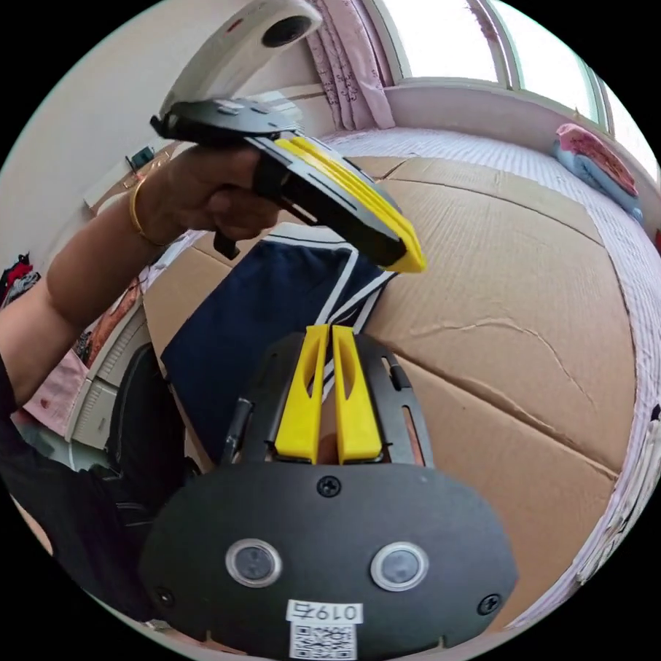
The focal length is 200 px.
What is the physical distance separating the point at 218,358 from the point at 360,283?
0.730 ft

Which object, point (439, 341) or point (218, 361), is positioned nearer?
point (439, 341)

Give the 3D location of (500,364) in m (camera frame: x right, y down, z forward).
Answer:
(0.187, 0.038, 0.177)

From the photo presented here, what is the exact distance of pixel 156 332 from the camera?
1.292ft

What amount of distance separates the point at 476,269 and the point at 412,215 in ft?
0.64

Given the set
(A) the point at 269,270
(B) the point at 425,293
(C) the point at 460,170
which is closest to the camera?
(B) the point at 425,293

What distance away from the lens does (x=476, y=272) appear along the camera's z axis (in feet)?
0.82

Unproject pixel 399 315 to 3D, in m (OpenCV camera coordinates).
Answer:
(0.087, -0.019, 0.249)

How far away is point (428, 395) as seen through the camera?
0.19m

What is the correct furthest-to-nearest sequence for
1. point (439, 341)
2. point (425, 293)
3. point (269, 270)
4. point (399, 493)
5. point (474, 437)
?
1. point (269, 270)
2. point (425, 293)
3. point (439, 341)
4. point (474, 437)
5. point (399, 493)

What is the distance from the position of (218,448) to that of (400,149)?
126.0cm

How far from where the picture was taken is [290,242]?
33.1 cm

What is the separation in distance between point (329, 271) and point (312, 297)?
0.04m

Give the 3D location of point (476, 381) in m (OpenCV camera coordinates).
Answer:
(0.153, 0.053, 0.178)

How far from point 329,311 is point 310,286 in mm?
61

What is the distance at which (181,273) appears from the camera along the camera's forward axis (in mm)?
524

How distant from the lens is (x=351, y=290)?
24.5 centimetres

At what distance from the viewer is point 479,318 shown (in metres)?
0.21

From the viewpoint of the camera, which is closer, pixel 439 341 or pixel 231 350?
pixel 439 341

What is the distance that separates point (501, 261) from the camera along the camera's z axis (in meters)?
0.25

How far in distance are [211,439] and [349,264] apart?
0.928ft

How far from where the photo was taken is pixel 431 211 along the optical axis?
36.2 centimetres
